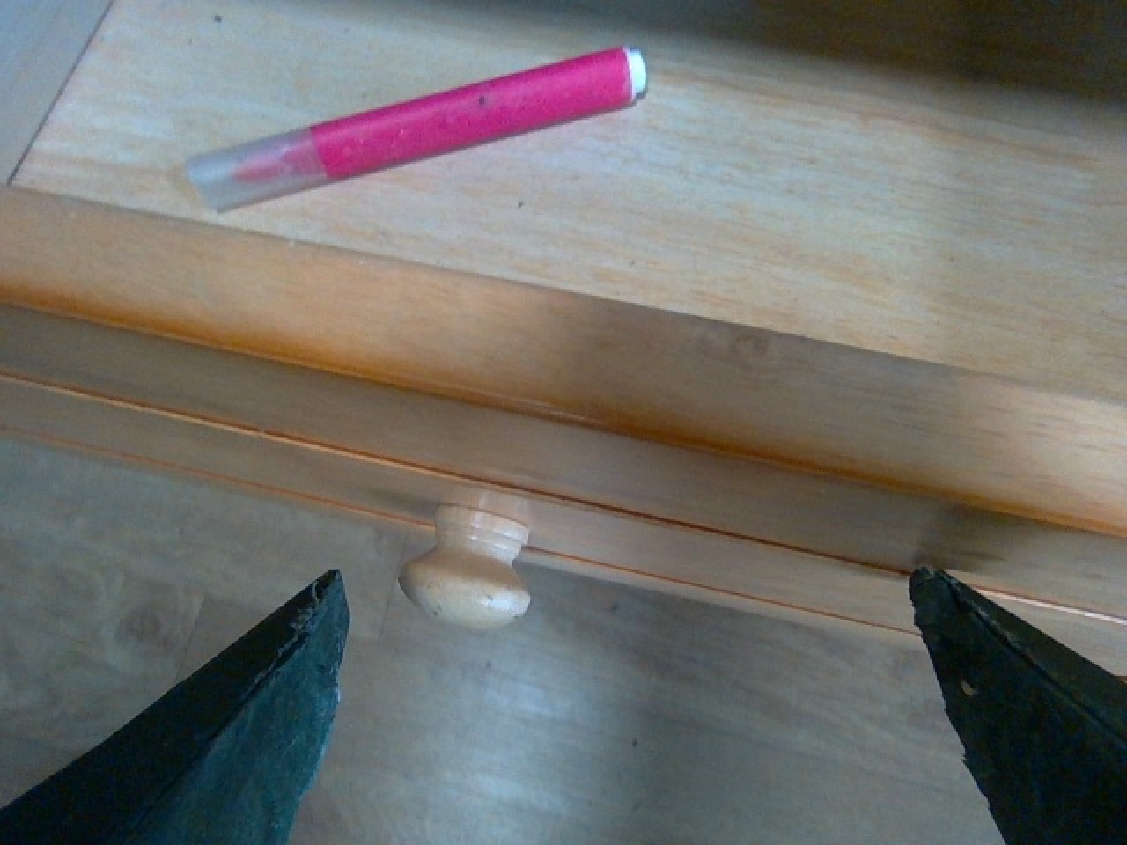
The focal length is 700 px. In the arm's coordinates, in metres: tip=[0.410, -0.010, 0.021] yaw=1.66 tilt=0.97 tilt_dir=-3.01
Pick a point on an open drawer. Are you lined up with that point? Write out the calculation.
Open drawer: pixel (740, 379)
Going straight down, the gripper lands at: (605, 723)
Offset right in the image ≈ 0.011 m
Offset up in the image ≈ 0.013 m
Image right, in the arm's axes = (cos(yaw), sin(yaw)) = (cos(1.66), sin(1.66)) = (-0.089, 0.996)
Image up, in the arm's axes = (-sin(yaw), cos(yaw)) = (-0.996, -0.089)
Move = offset right × image right + offset up × image up = 0.011 × (-0.089, 0.996) + 0.013 × (-0.996, -0.089) = (-0.014, 0.010) m
New position = tip + move = (0.410, -0.010) + (-0.014, 0.010) = (0.396, 0.000) m
Length of the move = √((-0.014)² + 0.010²) = 0.017 m
Lined up (within 0.02 m)? 0.017 < 0.02, so yes
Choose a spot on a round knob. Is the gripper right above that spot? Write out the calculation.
Round knob: pixel (467, 571)
Going straight down, the gripper lands at: (605, 723)
Offset right in the image ≈ -0.025 m
Offset up in the image ≈ 0.005 m
Image right, in the arm's axes = (cos(yaw), sin(yaw)) = (cos(1.66), sin(1.66)) = (-0.089, 0.996)
Image up, in the arm's axes = (-sin(yaw), cos(yaw)) = (-0.996, -0.089)
Move = offset right × image right + offset up × image up = -0.025 × (-0.089, 0.996) + 0.005 × (-0.996, -0.089) = (-0.003, -0.025) m
New position = tip + move = (0.410, -0.010) + (-0.003, -0.025) = (0.407, -0.035) m
Length of the move = √((-0.003)² + (-0.025)²) = 0.025 m
Lined up (within 0.02 m)? 0.025 ≥ 0.02, so no
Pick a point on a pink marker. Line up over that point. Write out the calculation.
Pink marker: pixel (441, 125)
Going straight down, the gripper lands at: (605, 723)
Offset right in the image ≈ -0.041 m
Offset up in the image ≈ 0.117 m
Image right, in the arm's axes = (cos(yaw), sin(yaw)) = (cos(1.66), sin(1.66)) = (-0.089, 0.996)
Image up, in the arm's axes = (-sin(yaw), cos(yaw)) = (-0.996, -0.089)
Move = offset right × image right + offset up × image up = -0.041 × (-0.089, 0.996) + 0.117 × (-0.996, -0.089) = (-0.113, -0.051) m
New position = tip + move = (0.410, -0.010) + (-0.113, -0.051) = (0.297, -0.061) m
Length of the move = √((-0.113)² + (-0.051)²) = 0.124 m
Lined up before the move (within 0.02 m)? 0.124 ≥ 0.02, so no
